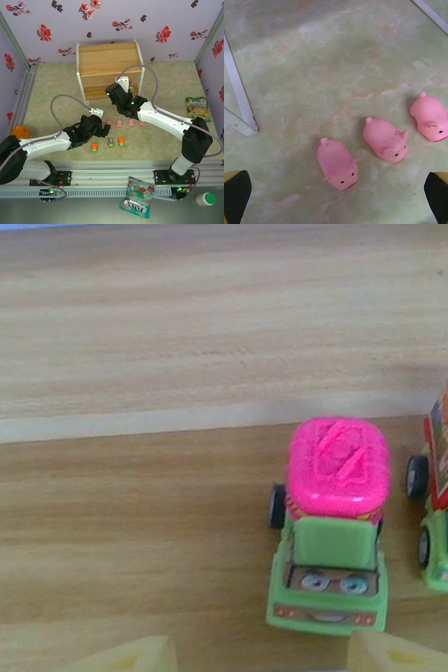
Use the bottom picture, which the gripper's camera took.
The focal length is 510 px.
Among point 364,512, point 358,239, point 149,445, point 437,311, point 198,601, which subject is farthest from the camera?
point 358,239

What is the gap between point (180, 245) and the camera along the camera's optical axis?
0.23 metres

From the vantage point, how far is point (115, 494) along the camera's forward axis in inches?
6.43

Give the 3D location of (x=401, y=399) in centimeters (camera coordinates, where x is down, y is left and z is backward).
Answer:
(-1.7, -6.1, -17.4)

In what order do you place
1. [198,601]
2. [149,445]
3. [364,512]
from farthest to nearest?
[149,445] > [198,601] > [364,512]

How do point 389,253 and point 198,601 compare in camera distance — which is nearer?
point 198,601

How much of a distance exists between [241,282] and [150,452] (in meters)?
0.09

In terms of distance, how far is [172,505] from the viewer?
0.16 meters

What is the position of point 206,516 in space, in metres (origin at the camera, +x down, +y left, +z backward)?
(0.021, 0.005, -0.157)

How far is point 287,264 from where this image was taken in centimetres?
21.6

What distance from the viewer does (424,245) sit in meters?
0.22

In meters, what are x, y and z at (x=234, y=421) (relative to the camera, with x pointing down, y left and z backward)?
(-0.009, -0.004, -0.175)

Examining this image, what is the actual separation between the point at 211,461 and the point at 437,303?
0.11m

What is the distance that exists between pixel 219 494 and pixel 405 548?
58mm

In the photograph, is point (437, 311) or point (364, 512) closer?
point (364, 512)

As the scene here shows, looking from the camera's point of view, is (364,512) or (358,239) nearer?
(364,512)

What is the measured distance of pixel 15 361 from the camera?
7.77 inches

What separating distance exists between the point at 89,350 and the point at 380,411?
110 mm

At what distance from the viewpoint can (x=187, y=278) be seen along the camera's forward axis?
0.21m

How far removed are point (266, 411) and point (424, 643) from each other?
88 mm

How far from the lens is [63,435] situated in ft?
0.58

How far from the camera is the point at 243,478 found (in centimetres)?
16.3

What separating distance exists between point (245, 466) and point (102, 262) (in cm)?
12.0
